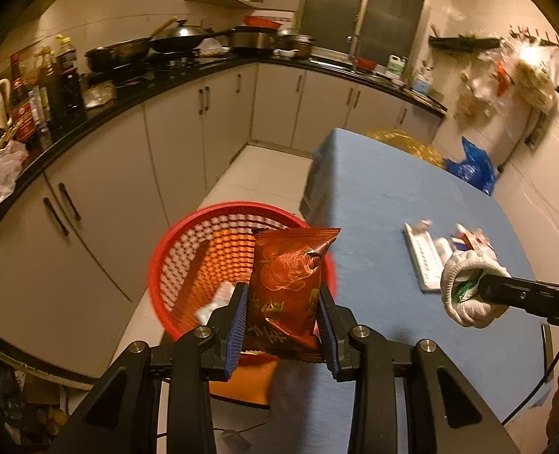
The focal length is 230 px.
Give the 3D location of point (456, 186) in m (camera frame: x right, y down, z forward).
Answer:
(0.525, -0.124, 0.512)

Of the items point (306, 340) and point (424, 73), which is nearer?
point (306, 340)

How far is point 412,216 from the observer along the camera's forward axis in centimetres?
36.3

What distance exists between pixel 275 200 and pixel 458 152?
4.132 feet

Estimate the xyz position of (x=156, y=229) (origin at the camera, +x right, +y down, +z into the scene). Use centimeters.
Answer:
(-53.2, 0.9, 88.0)

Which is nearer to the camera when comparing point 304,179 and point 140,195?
point 140,195

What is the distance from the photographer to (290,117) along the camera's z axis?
1607 mm

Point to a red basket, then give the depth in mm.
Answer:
[195,250], 305 mm

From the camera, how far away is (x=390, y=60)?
146.5 centimetres

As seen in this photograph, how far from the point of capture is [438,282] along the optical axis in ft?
0.824

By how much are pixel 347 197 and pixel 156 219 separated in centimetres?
80.9

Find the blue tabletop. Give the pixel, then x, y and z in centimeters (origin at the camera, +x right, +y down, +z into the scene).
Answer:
(375, 206), at (16.2, -3.5, 35.9)

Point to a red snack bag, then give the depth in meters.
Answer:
(287, 280), 0.099 meters

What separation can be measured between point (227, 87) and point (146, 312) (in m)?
1.222

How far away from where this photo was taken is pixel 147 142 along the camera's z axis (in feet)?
2.133

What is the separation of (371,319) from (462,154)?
1.406 m

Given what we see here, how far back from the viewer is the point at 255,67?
4.279 feet

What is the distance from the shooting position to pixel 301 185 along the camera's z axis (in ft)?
5.166

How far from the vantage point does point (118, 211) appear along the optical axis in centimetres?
60.7

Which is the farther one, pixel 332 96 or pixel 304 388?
pixel 332 96
